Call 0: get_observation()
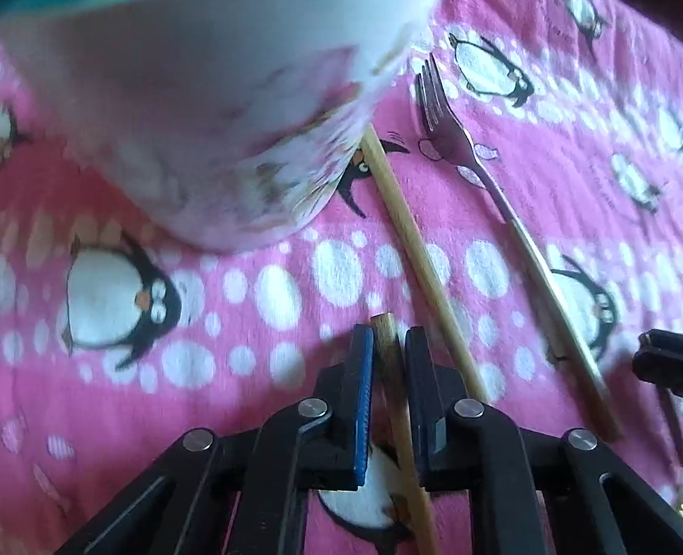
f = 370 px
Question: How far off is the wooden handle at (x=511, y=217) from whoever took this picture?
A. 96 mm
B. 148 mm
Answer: B

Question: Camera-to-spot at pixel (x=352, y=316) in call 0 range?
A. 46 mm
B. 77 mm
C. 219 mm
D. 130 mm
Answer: D

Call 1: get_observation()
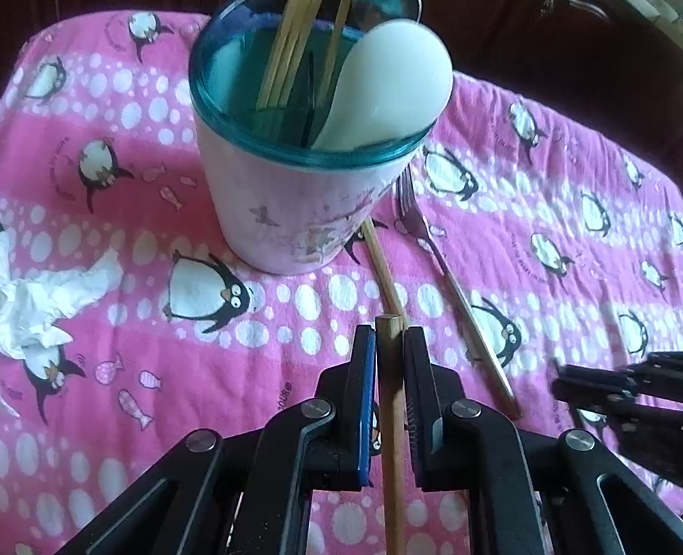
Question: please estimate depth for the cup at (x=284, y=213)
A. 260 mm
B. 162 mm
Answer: B

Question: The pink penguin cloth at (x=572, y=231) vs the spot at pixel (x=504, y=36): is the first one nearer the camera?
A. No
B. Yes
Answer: B

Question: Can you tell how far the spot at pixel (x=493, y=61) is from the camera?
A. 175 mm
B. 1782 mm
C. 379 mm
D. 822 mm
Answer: D

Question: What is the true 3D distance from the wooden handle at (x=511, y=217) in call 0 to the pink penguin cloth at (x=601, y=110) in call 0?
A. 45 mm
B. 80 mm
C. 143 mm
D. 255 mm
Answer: C

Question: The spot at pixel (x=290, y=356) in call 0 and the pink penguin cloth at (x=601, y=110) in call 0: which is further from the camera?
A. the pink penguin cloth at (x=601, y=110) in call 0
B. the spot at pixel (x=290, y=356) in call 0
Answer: A

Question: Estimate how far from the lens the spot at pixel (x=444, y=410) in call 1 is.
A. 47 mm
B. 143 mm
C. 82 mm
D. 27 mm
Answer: C

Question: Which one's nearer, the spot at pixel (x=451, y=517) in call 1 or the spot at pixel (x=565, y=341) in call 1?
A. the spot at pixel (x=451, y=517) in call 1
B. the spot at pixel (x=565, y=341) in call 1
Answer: A

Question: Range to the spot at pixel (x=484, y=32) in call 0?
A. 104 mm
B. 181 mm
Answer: B

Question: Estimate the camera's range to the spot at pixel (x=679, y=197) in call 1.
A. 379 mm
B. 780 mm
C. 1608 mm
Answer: A

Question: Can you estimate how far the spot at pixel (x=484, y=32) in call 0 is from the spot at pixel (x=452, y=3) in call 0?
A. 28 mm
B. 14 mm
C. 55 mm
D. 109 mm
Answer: A

